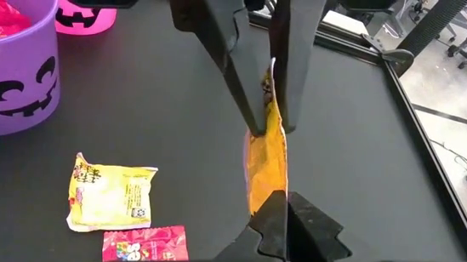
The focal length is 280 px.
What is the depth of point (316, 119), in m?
0.456
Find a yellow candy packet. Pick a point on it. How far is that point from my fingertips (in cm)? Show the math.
Where the fingertips would meet: pixel (288, 201), depth ≈ 10.9 cm
Yellow candy packet: pixel (110, 207), depth ≈ 25.6 cm
Forward = object depth − fingertip depth = 25.6 − 10.9 = 14.7 cm
Right of the fingertips ≈ -15.2 cm
Down from the fingertips ≈ 3.1 cm
Straight-line distance = √(forward² + right² + down²) = √(14.7² + (-15.2)² + 3.1²) = 21.4 cm
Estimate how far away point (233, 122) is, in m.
0.384
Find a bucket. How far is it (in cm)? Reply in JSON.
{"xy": [23, 80], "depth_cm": 23.0}
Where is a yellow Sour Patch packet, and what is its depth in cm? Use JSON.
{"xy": [264, 153], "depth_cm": 12.5}
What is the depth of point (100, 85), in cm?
33.6
